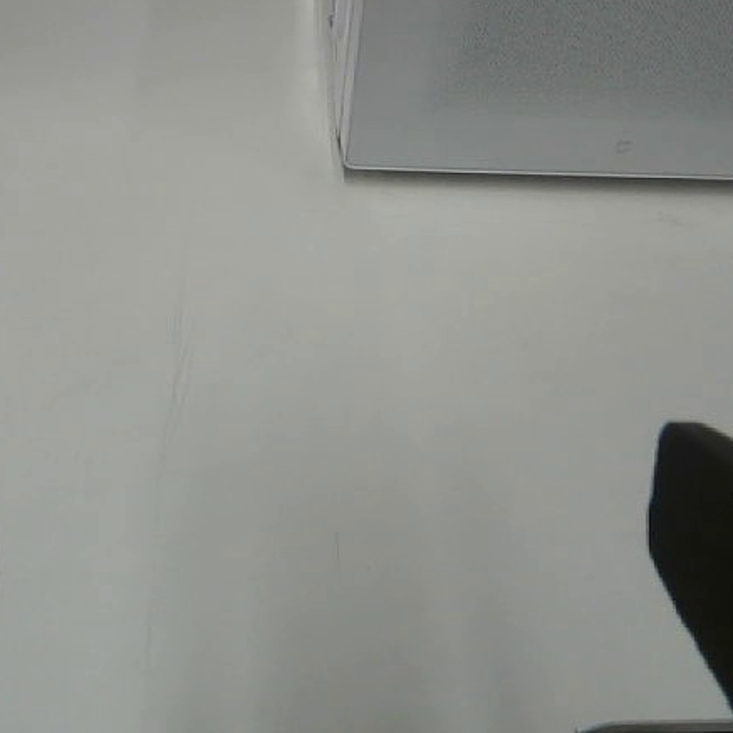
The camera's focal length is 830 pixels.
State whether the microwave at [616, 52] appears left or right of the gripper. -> right
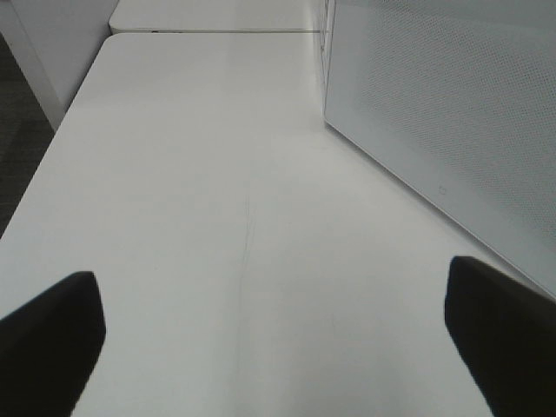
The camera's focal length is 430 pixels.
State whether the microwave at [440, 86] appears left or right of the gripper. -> right
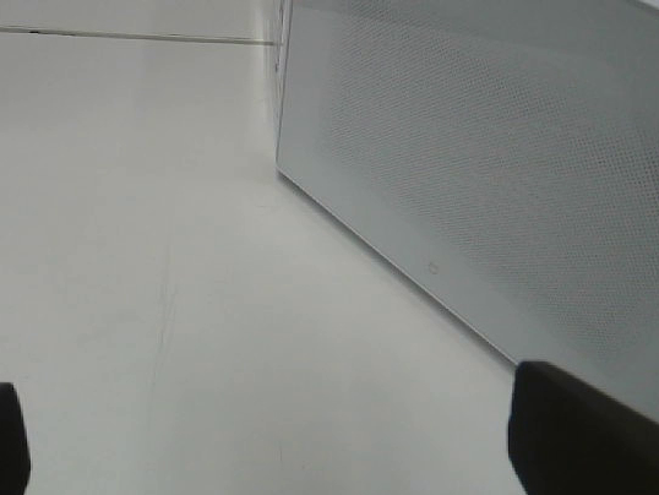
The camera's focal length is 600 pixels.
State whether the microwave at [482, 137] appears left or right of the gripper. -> right
